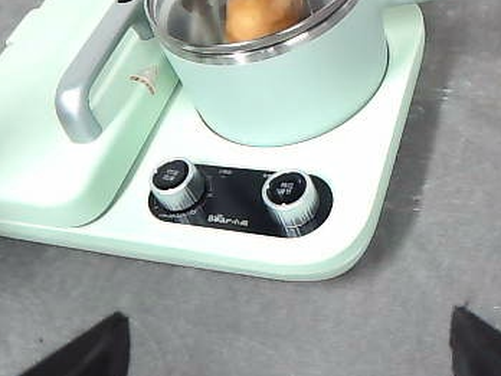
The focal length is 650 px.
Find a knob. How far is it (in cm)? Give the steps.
Position in the image: (177, 185)
Endpoints: (162, 166), (194, 204)
Span in the image = √((194 − 162)² + (204 − 166)²) = 50 px
True span ≈ 3.5 cm
Distance = focal length × true span / span in the image = 650 × 3.5 / 50 = 45.5 cm
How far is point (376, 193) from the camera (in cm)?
41.2
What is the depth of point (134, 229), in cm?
44.4
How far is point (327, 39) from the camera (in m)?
0.397
